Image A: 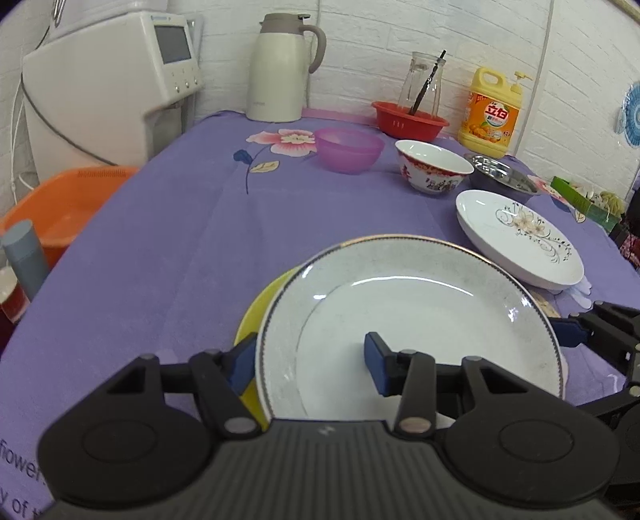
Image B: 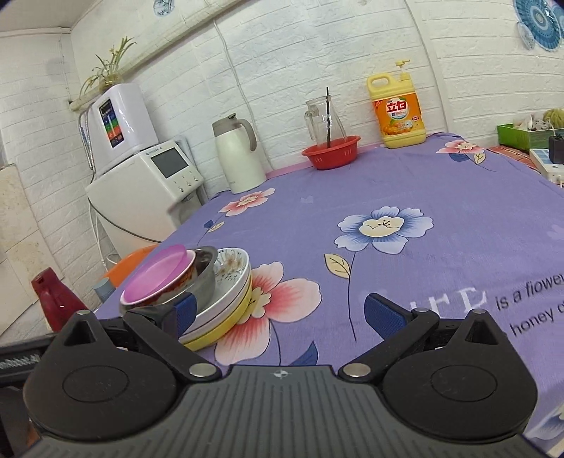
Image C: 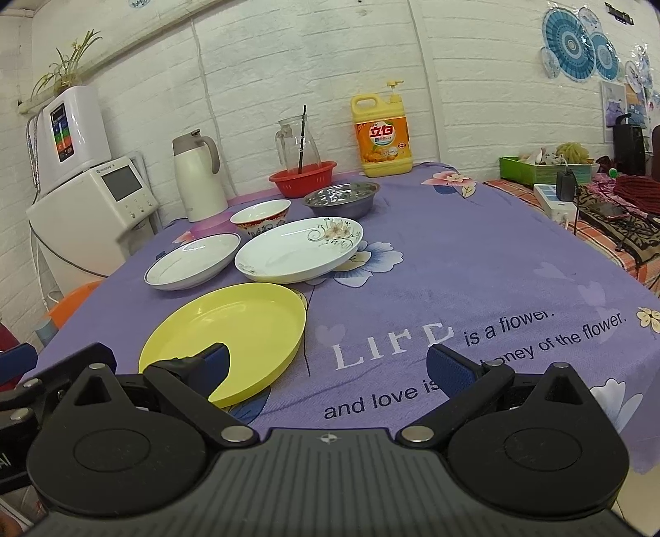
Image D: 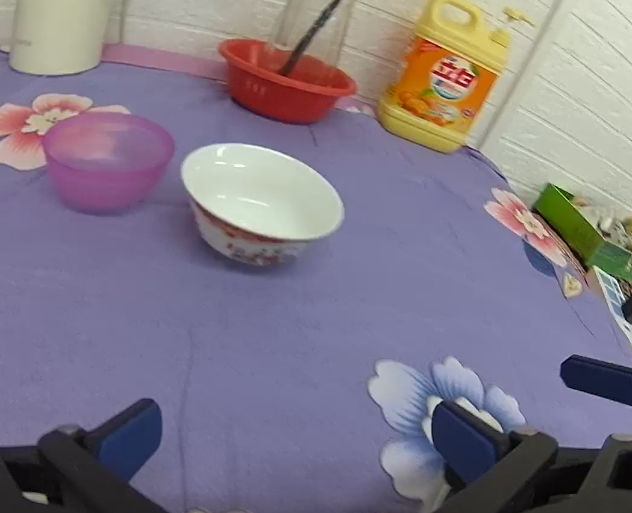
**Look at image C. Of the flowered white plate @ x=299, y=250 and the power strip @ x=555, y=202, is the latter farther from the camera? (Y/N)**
Y

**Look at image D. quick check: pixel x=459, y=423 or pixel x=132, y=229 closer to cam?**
pixel x=459, y=423

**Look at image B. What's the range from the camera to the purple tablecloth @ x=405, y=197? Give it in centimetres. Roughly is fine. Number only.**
40

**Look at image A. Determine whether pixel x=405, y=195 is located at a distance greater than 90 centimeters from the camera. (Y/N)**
N

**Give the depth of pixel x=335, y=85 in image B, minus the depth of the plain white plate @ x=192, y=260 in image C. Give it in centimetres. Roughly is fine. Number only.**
27

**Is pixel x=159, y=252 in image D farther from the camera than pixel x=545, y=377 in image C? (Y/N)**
Y

